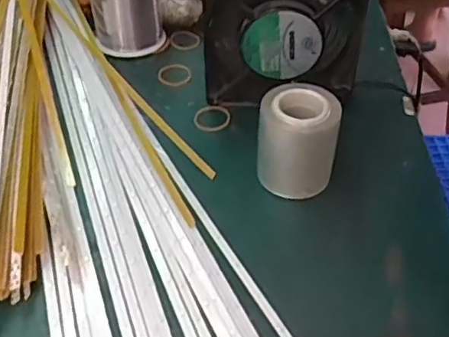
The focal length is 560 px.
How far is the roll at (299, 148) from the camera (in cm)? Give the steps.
Endpoints: (299, 83), (299, 200)
Actual size ≈ 8.1 cm
Size in the image = 200 − 83 = 117 px
Depth = focal length × actual size / size in the image = 560 × 8.1 / 117 = 38.8 cm
